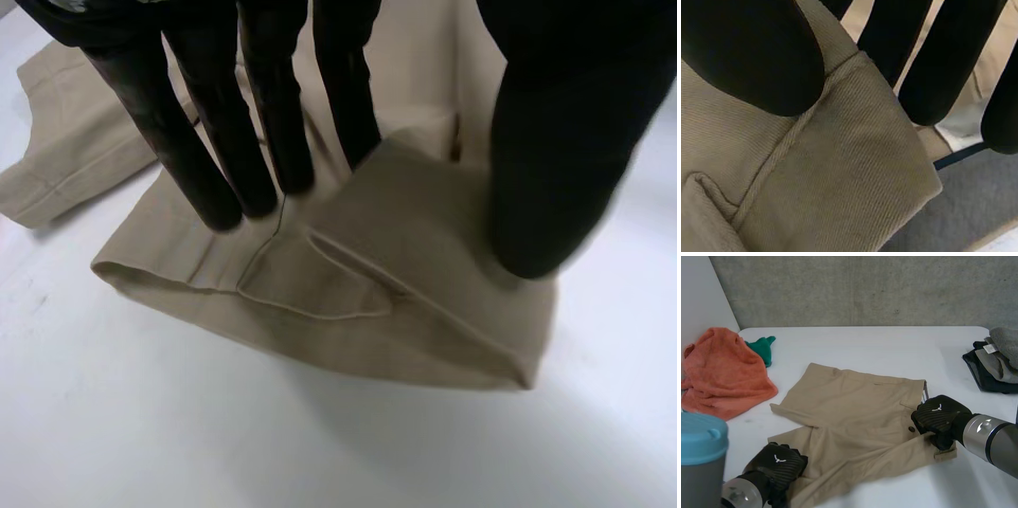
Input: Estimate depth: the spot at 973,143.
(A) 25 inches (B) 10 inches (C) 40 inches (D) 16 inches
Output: B
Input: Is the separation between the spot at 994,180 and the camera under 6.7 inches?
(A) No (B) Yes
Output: A
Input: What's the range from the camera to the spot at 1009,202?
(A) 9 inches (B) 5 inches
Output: A
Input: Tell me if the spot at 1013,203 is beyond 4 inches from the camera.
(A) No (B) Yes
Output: B
